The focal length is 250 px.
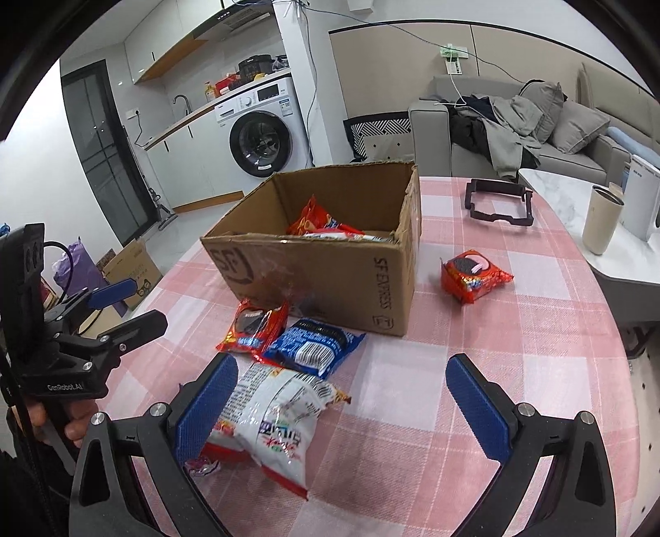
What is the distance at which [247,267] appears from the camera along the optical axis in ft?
0.859

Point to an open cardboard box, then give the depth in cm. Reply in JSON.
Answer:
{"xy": [330, 269], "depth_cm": 21.6}

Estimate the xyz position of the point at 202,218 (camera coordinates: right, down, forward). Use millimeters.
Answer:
(-1517, -728, 2397)

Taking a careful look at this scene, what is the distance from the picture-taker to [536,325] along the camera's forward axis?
8.76 inches

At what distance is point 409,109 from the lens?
1240mm

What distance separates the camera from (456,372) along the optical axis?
9.7 cm

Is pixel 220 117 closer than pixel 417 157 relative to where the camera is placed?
No

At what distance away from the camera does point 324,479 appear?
16.5 centimetres

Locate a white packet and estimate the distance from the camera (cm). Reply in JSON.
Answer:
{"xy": [276, 409], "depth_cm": 14.8}

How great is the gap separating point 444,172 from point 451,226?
4.158 ft

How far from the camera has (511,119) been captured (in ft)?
3.577

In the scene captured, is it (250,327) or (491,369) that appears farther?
(250,327)

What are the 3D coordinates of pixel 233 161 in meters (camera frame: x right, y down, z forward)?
(-1.042, -1.192, 2.071)

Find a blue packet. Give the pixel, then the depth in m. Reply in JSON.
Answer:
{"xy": [314, 347], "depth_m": 0.226}

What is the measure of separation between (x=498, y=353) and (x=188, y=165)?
3.081 metres

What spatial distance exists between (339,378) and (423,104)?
1854mm

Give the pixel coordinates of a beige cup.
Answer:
(602, 219)

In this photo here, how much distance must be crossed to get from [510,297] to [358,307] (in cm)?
19.0

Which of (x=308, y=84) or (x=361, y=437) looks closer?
(x=361, y=437)

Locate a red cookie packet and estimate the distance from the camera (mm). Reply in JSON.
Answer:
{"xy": [254, 326], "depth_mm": 262}

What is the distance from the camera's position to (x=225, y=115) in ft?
5.485

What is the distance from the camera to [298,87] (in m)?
1.463
